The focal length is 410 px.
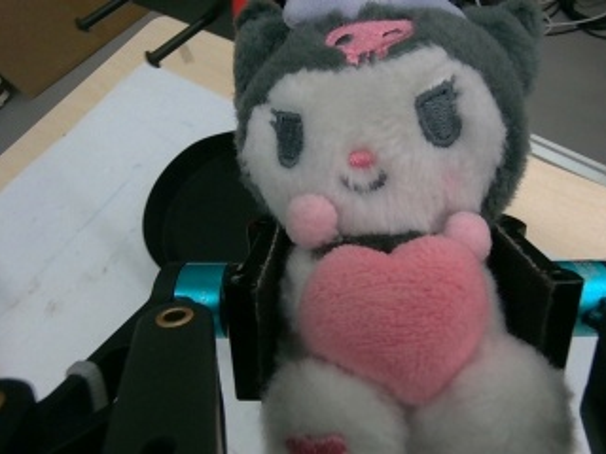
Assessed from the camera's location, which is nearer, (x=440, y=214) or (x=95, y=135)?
(x=440, y=214)

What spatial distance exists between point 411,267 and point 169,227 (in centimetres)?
35.1

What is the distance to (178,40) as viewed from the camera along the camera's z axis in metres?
0.209

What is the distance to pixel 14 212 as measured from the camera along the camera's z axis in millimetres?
461

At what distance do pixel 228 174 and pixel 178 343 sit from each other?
1.139 feet

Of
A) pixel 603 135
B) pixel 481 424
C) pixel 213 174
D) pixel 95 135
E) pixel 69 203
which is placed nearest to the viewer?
pixel 481 424

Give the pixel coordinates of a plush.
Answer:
[383, 246]

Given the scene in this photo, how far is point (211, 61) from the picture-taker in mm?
499

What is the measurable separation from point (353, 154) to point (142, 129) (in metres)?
0.444

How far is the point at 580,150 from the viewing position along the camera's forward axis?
0.986 m

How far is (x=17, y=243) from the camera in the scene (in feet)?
1.440

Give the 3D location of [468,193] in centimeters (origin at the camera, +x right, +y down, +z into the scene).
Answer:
(3.2, -0.6, 7.7)

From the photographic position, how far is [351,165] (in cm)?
7.5

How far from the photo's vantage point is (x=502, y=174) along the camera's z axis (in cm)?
7.8

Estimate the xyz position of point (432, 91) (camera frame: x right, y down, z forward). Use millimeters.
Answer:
(23, -24, 72)

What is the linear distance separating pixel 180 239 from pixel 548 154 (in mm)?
981

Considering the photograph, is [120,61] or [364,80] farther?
[120,61]

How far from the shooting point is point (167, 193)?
395 millimetres
